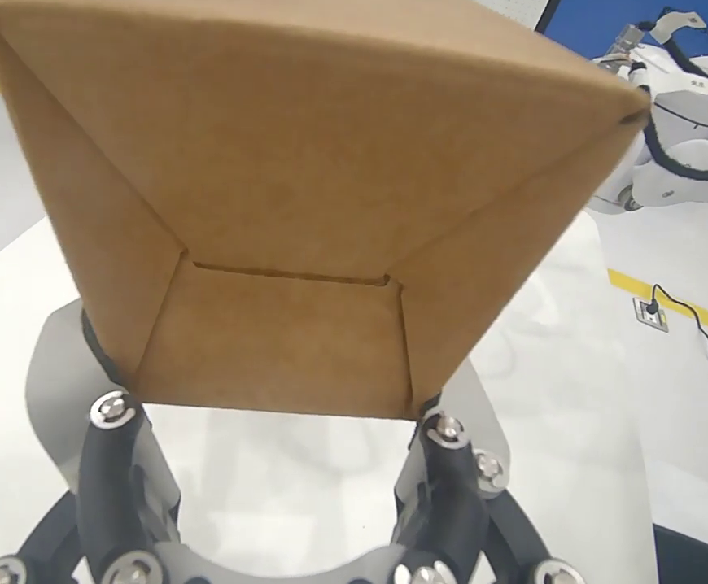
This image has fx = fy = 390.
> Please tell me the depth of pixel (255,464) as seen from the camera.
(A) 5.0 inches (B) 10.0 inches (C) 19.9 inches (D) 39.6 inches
(B)
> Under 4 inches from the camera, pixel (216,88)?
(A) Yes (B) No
(A)
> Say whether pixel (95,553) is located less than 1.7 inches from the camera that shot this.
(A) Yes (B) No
(B)
